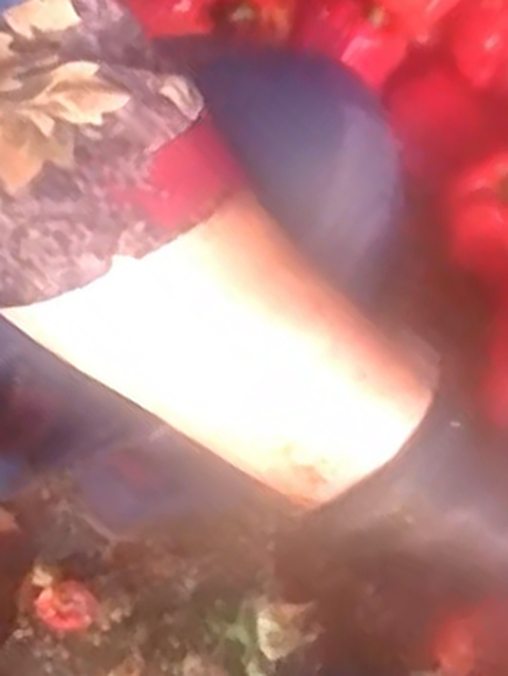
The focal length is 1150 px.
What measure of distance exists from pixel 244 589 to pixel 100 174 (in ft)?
1.621

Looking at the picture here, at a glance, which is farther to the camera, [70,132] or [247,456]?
[247,456]

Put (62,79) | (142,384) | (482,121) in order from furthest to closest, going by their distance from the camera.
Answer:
(482,121) → (142,384) → (62,79)

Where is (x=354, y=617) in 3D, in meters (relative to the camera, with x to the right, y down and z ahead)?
(0.066, 0.183, 0.756)

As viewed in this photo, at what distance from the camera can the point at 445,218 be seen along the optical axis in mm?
858

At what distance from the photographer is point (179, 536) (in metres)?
0.781

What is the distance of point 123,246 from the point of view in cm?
32.9

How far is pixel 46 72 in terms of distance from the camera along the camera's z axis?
315mm

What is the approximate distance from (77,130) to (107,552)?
498 mm

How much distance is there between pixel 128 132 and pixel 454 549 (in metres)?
0.159

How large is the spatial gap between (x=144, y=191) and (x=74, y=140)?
0.080 feet

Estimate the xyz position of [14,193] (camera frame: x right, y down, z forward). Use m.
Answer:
(-0.067, -0.040, 0.319)

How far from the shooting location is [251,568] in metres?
0.774

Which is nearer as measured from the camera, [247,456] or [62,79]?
[62,79]

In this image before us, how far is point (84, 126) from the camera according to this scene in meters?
0.325

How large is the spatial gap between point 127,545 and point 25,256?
0.478 m

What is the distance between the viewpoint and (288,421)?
1.144 feet

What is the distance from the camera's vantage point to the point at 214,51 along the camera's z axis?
1.321 feet

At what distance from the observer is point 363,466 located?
346 millimetres

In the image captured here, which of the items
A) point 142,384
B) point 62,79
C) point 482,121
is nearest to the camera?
point 62,79

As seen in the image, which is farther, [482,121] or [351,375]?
[482,121]

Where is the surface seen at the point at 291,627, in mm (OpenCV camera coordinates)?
(24, 184, 731)

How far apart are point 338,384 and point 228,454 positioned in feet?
0.147
